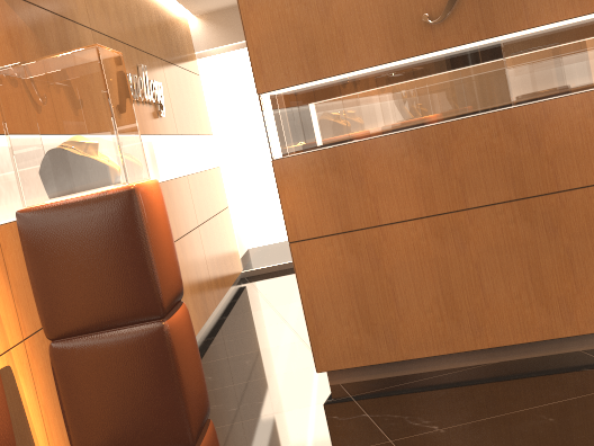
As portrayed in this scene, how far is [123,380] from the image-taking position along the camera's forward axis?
3.51 m

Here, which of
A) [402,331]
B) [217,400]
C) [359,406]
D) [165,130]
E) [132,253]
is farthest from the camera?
[165,130]

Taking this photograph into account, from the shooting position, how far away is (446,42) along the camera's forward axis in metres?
5.79

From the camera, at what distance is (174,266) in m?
3.76

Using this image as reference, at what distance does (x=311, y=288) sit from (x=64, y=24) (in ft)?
7.39

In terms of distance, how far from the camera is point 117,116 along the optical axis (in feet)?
11.6

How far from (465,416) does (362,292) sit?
1.23 meters

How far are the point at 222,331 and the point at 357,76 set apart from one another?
3758mm

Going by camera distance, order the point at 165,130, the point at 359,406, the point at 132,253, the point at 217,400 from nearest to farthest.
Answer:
the point at 132,253 → the point at 359,406 → the point at 217,400 → the point at 165,130

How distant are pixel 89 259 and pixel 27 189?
337 mm

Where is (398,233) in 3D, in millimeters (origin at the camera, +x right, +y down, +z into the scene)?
(599, 66, 5986)

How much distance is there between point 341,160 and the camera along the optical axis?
6006mm

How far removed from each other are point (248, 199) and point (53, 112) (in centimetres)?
916

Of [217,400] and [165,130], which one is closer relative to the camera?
[217,400]

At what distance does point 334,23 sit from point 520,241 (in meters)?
1.66

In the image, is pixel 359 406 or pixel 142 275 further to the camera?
pixel 359 406

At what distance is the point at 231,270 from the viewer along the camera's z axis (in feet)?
37.9

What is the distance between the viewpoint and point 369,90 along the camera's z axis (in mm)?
5924

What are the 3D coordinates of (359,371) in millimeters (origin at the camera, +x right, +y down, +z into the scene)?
(385, 918, 6198)

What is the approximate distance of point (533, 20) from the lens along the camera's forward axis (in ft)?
18.6

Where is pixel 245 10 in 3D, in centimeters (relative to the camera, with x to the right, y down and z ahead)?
(-31, -126, 602)

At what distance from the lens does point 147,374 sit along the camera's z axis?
3507mm

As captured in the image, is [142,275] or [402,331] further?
[402,331]
